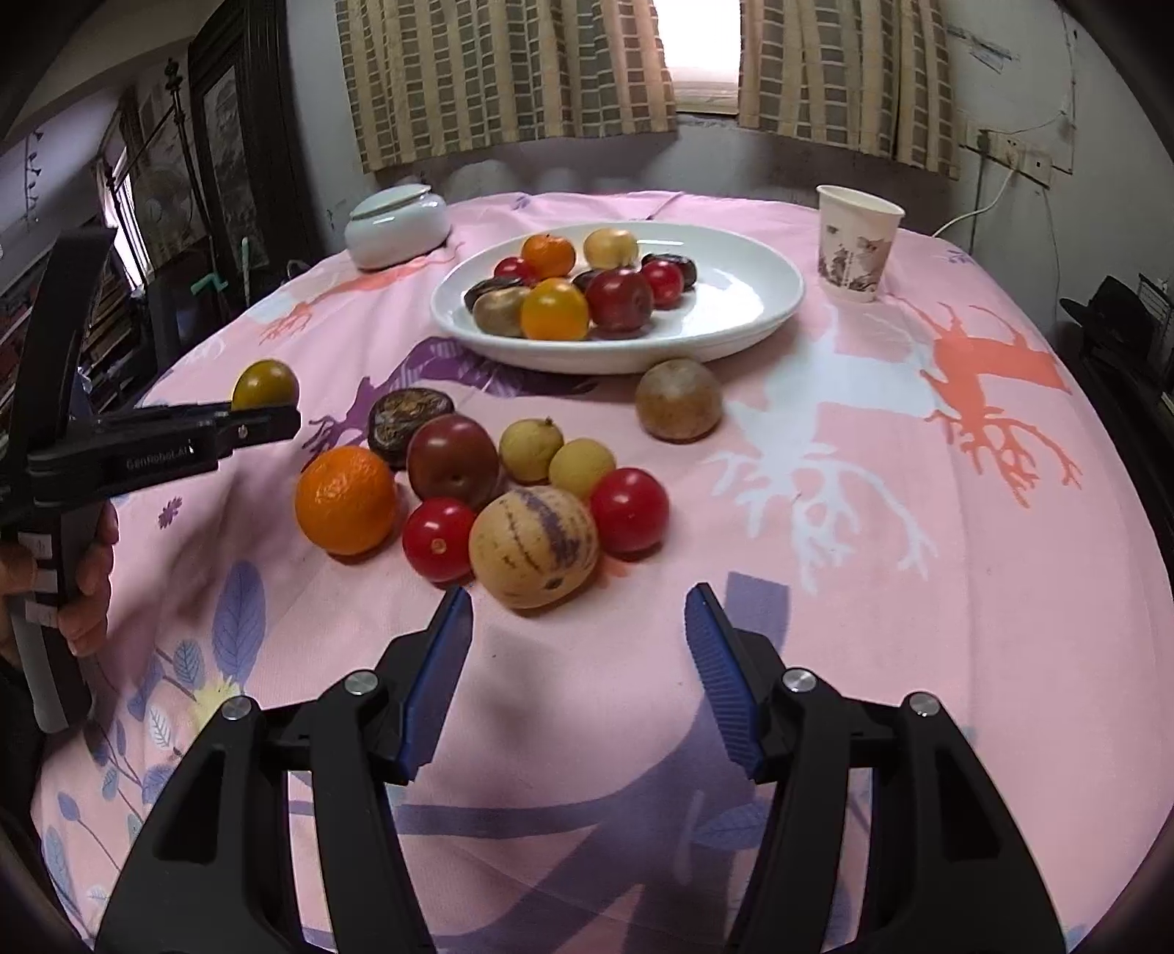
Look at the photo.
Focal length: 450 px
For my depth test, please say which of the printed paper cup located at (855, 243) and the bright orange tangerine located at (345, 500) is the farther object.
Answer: The farther one is the printed paper cup.
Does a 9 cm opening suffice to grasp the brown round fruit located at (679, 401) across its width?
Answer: yes
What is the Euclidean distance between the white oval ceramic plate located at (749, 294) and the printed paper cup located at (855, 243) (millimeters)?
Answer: Around 98 mm, point to point.
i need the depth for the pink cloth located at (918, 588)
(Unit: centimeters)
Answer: The camera is 12.9 cm from the pink cloth located at (918, 588).
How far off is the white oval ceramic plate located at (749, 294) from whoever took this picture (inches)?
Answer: 11.3 in, roughly.
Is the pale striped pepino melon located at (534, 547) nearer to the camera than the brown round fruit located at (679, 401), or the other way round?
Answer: The pale striped pepino melon, by the look of it.
